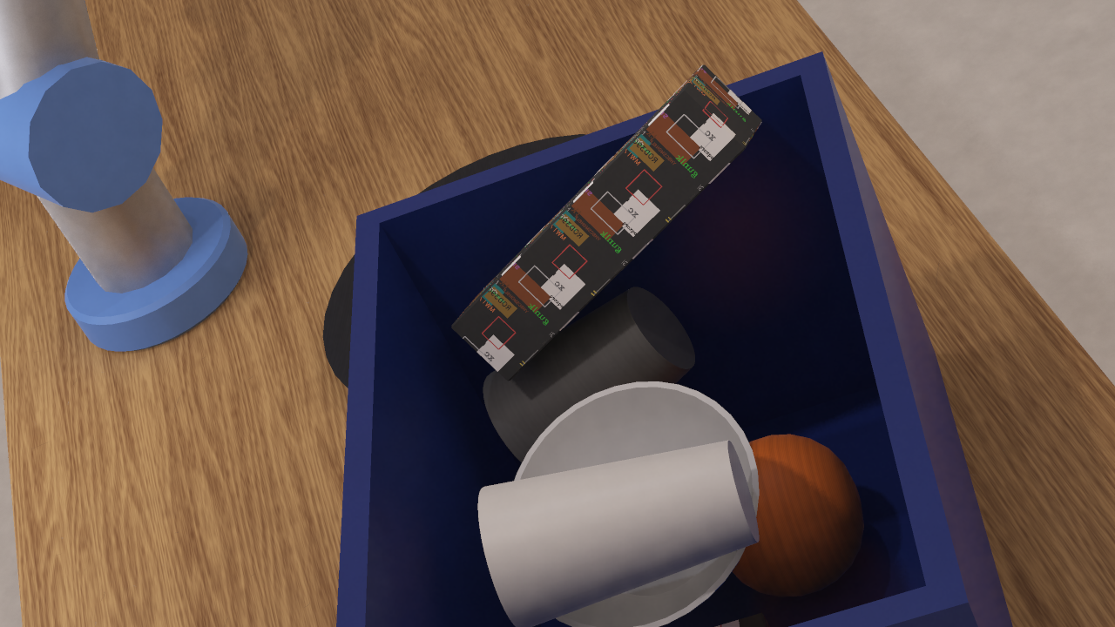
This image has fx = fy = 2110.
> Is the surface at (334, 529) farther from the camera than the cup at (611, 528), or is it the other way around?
the surface at (334, 529)
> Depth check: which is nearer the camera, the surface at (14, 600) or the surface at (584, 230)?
the surface at (584, 230)
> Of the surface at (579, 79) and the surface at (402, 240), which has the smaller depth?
the surface at (402, 240)
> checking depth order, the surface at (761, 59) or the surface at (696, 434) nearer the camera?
the surface at (696, 434)
